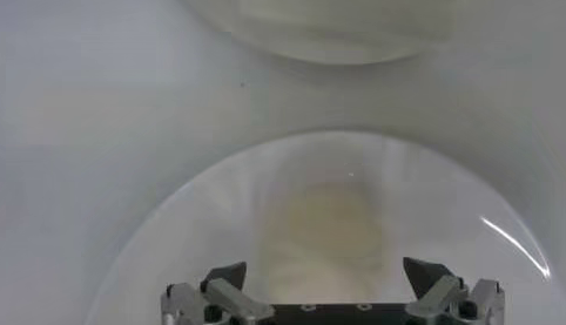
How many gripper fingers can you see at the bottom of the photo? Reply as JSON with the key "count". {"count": 2}
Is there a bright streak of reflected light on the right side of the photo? Yes, there is a bright curved streak of reflected light on the right.
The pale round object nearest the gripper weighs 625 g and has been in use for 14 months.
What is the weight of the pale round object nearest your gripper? The pale round object nearest the gripper weighs 625 g.
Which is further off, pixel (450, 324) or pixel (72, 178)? pixel (72, 178)
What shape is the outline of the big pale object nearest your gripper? It has a rounded, circular outline.
